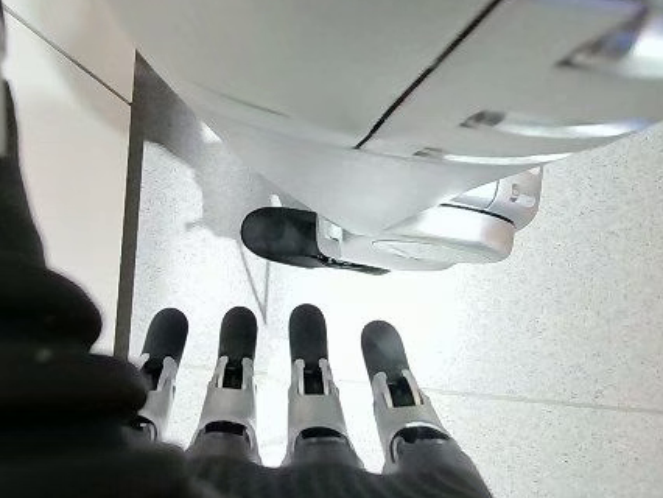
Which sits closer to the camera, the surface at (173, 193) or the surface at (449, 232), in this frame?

The surface at (449, 232).

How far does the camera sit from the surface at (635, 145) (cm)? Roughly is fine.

Roughly 60 cm.

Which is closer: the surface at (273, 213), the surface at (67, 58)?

The surface at (67, 58).

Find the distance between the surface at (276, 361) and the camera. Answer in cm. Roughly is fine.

Roughly 56 cm.

